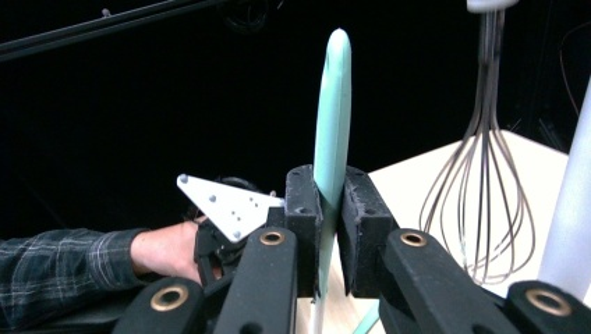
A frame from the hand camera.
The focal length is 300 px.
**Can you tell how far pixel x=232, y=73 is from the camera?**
Pixel x=232, y=73 sits 96.6 centimeters from the camera.

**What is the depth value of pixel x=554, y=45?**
Pixel x=554, y=45 sits 106.0 centimeters from the camera.

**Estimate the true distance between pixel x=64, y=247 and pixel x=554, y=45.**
The direct distance between pixel x=64, y=247 and pixel x=554, y=45 works out to 147.0 centimeters.

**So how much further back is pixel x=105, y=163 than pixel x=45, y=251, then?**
Measured from the camera, pixel x=105, y=163 sits behind pixel x=45, y=251 by 68.2 centimeters.

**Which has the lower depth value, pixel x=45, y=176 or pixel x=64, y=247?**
Looking at pixel x=45, y=176 and pixel x=64, y=247, the camera sits closer to pixel x=64, y=247.

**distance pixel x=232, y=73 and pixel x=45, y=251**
The actual distance between pixel x=232, y=73 and pixel x=45, y=251 is close to 74.6 centimeters.

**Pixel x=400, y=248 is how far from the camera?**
Pixel x=400, y=248 is at a depth of 6.5 centimeters.

